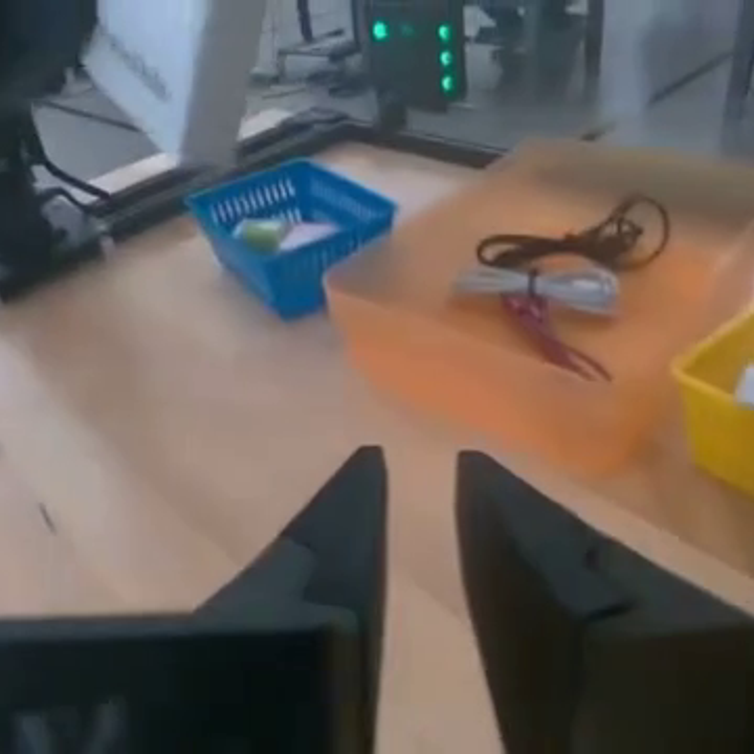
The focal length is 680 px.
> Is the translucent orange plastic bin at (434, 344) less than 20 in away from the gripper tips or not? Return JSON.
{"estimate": true}
